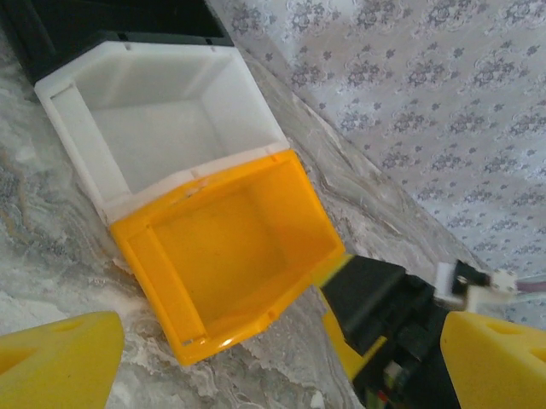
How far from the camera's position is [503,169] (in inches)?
22.87

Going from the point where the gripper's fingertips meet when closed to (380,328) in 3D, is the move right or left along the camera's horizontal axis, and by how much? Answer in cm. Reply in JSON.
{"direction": "right", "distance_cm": 6.2}

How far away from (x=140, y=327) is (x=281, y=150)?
0.201 meters

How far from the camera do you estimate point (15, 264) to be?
0.746ft

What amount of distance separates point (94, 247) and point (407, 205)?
1.828 ft

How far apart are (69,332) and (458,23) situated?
20.05 inches

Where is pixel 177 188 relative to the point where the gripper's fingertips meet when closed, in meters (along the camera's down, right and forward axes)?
(-0.047, -0.075, 0.152)

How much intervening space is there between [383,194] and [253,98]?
1.157ft

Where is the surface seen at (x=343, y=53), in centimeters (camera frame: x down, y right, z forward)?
(-21.7, 9.4, 47.5)

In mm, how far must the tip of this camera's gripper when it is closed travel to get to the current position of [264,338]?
260

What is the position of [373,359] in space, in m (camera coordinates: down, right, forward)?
(0.101, 0.063, 0.217)

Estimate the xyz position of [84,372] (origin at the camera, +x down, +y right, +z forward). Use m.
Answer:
(0.039, -0.045, 0.077)

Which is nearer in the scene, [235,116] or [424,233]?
[235,116]

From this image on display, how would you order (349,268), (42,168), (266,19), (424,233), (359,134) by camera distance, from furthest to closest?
1. (424,233)
2. (359,134)
3. (266,19)
4. (42,168)
5. (349,268)

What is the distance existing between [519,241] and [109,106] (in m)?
0.817

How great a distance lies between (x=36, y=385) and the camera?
6.3 cm

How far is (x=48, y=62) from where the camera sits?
0.249 meters

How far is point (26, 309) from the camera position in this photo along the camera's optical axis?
222mm

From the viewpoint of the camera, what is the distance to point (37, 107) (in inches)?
10.80

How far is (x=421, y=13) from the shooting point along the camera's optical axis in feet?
1.363

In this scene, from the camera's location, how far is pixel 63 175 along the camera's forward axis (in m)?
0.268

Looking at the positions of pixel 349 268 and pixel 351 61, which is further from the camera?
pixel 351 61

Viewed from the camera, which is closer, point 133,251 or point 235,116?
point 133,251

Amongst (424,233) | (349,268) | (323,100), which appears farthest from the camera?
(424,233)

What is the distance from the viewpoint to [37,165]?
259 millimetres

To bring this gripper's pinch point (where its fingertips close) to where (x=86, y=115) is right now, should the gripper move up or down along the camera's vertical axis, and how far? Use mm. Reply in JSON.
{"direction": "up", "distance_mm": 103}

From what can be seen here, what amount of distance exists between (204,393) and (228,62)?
0.312m
